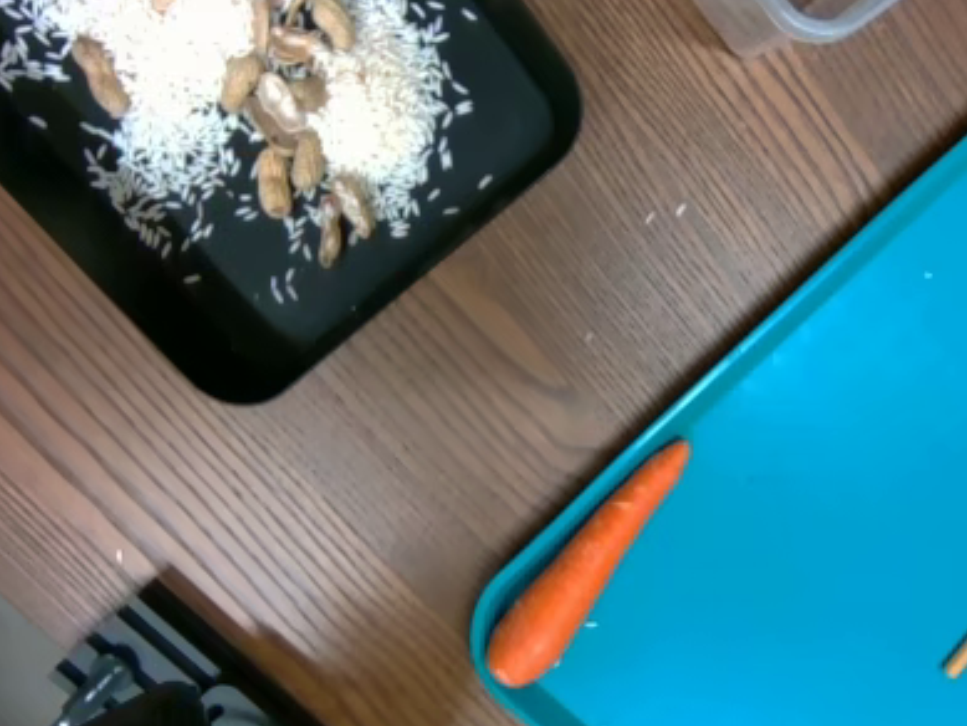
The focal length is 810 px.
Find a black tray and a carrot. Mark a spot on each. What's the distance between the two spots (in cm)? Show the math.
Black tray: at (242, 336), depth: about 34.2 cm
Carrot: at (535, 630), depth: about 35.9 cm
Gap in the image plane: about 17.8 cm
Depth gap = 35.9 - 34.2 = 1.7 cm
Distance = sqrt(gap in the image plane^2 + depth gap^2) = sqrt(17.8^2 + 1.7^2) = 17.9 cm
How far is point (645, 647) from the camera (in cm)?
39.3
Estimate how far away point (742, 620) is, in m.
0.393
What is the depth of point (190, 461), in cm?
35.5
